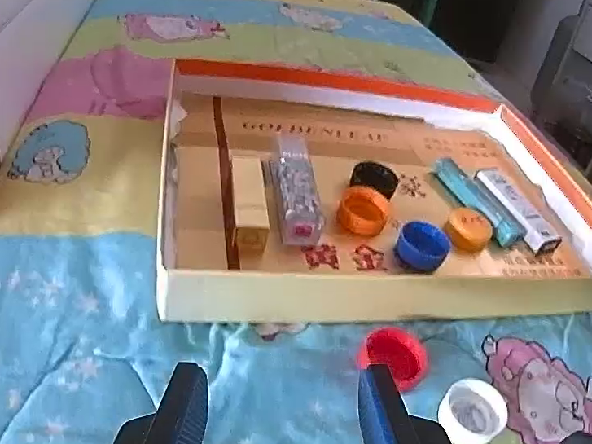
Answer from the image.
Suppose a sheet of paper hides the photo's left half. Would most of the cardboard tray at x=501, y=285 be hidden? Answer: no
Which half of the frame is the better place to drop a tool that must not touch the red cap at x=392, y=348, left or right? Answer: left
